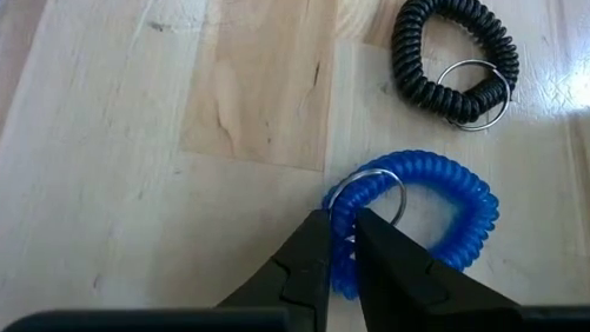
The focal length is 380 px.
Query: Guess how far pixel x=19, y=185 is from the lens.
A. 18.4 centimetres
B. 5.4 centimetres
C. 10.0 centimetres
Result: C
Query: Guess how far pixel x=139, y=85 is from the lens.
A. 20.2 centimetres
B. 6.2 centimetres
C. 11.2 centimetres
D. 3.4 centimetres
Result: C
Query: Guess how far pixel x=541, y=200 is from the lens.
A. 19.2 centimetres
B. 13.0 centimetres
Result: B
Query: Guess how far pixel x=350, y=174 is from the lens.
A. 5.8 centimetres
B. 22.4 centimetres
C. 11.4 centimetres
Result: C
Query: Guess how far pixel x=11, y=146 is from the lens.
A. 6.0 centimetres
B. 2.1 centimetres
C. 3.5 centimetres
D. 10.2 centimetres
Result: D
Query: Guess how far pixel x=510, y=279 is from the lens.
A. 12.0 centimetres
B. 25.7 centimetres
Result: A
